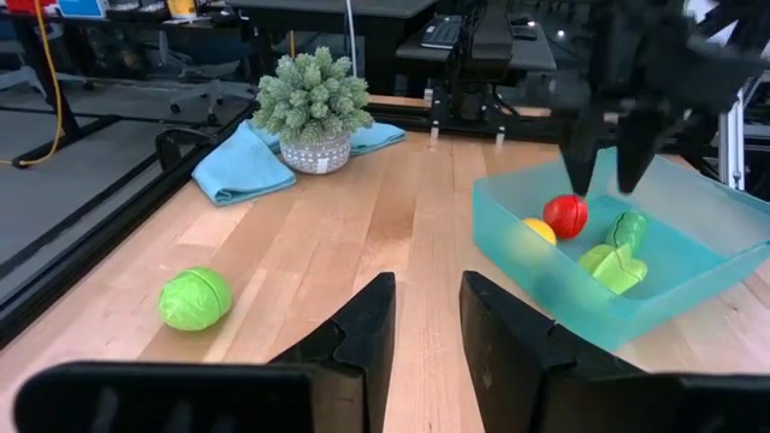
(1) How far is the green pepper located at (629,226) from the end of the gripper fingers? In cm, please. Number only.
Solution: 38.4
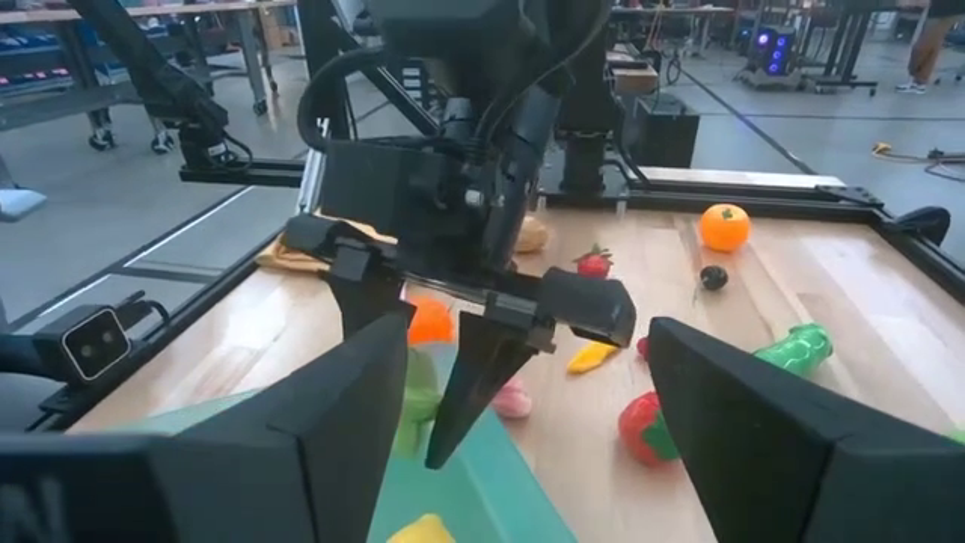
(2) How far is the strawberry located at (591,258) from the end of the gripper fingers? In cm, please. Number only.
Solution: 39.8
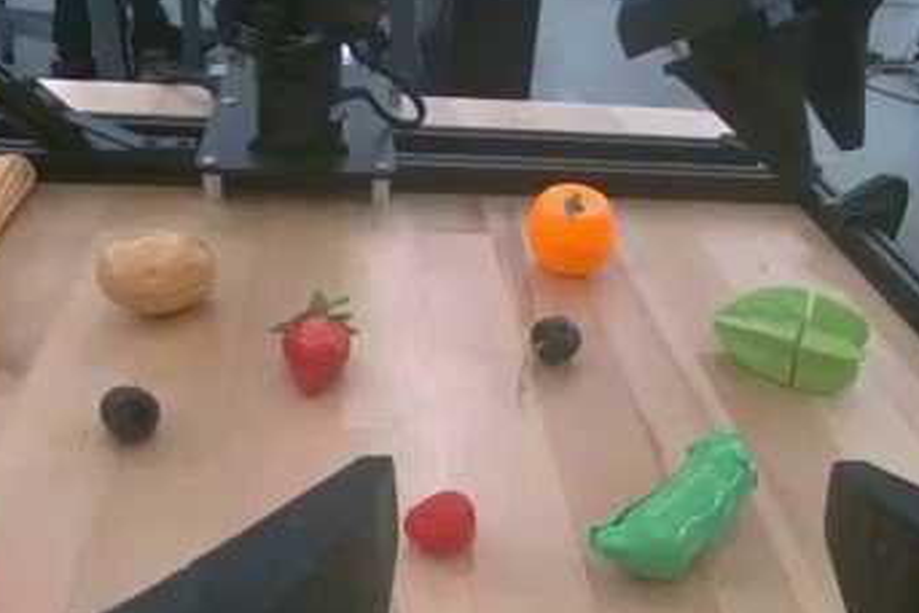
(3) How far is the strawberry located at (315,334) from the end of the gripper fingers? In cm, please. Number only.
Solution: 31.3
